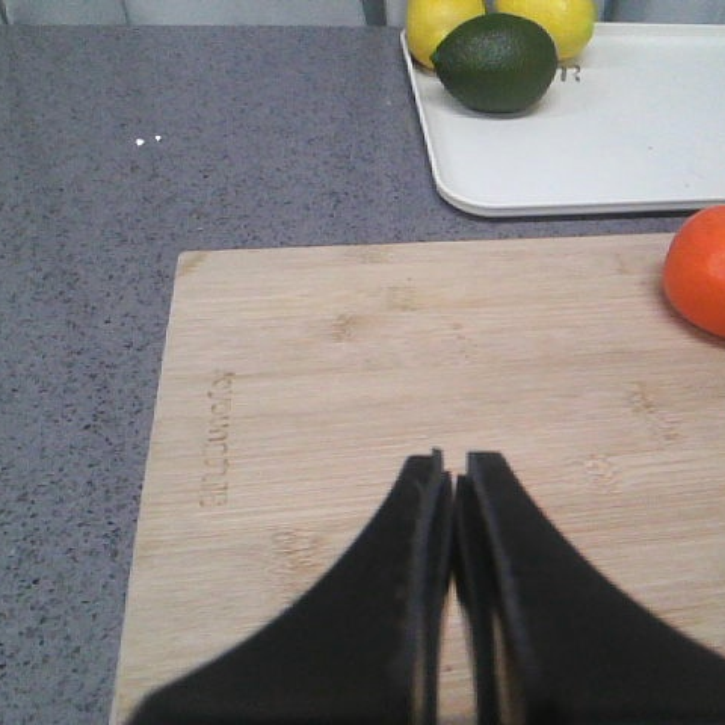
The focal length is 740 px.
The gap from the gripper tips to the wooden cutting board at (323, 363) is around 226 mm.
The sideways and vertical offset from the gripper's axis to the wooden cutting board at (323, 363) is 55 mm to the left and 58 mm down.
